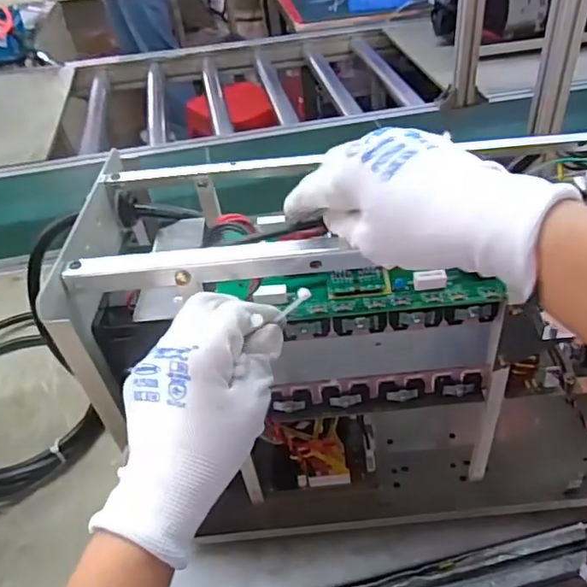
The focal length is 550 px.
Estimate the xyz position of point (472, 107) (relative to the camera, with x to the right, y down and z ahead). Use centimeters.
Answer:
(41.9, -42.6, 128.7)

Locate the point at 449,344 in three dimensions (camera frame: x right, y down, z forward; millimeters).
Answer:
(201, 67, 687)

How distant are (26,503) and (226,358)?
0.414m

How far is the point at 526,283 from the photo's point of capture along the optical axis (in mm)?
245

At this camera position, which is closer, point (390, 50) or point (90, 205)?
point (90, 205)

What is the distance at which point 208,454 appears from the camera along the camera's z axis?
0.288 metres

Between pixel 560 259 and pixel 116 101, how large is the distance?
1.807 m

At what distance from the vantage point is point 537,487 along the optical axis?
0.502m

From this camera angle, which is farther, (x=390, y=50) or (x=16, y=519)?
(x=390, y=50)

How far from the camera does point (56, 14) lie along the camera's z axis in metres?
2.226

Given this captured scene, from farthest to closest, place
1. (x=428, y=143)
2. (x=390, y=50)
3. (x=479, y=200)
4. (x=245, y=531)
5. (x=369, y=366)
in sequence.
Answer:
(x=390, y=50) > (x=369, y=366) > (x=245, y=531) > (x=428, y=143) > (x=479, y=200)

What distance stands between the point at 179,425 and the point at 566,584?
15.70 inches

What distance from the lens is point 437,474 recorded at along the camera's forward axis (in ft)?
1.756

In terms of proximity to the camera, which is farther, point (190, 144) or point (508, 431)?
point (190, 144)

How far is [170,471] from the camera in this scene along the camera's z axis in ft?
0.932

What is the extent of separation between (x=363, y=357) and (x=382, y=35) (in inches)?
53.02

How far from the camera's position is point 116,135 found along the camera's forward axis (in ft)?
6.022

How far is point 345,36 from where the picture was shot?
180.0cm

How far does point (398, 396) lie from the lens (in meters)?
0.434

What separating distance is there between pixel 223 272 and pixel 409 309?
0.129 m

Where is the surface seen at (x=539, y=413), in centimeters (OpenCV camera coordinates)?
(23.7, 11.6, 50.0)

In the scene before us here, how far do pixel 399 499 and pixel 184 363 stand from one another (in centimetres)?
32.3

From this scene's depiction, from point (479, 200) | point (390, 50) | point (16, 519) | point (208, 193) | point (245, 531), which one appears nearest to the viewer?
point (479, 200)
